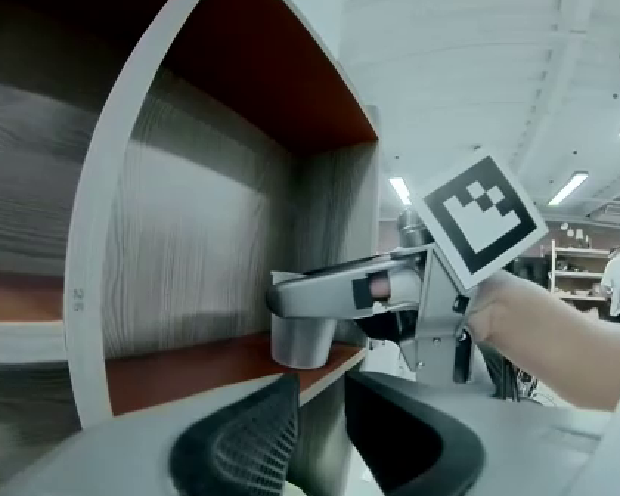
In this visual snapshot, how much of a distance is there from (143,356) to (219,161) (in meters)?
0.209

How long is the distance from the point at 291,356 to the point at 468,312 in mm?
141

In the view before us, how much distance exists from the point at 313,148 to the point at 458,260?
0.267 m

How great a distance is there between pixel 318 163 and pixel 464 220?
25.0cm

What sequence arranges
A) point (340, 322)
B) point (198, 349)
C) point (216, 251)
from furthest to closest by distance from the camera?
point (340, 322) → point (216, 251) → point (198, 349)

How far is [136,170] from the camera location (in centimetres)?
16.1

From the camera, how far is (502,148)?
233.3 centimetres

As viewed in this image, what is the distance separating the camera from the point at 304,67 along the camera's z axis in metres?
0.178

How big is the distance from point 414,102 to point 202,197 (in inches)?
104.94

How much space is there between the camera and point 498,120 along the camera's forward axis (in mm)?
1908

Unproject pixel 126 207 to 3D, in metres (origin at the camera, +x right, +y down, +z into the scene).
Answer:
(-0.152, -0.037, 0.155)

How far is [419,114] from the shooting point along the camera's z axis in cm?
219.9

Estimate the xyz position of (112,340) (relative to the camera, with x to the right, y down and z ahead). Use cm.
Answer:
(-16.4, 7.3, 14.0)

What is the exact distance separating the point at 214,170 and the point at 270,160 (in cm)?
9.4

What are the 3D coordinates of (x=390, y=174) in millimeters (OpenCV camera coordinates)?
(1388, -1290, 3691)

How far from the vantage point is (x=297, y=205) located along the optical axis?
13.17 inches

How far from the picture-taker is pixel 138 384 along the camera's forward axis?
0.112 meters

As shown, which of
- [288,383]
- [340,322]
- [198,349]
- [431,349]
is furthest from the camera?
[340,322]

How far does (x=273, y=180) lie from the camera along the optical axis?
304 millimetres

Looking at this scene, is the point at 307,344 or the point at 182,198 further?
the point at 182,198

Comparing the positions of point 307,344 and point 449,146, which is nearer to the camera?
point 307,344

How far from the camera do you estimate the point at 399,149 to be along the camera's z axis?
9.772ft

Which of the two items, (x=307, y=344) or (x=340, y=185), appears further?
(x=340, y=185)
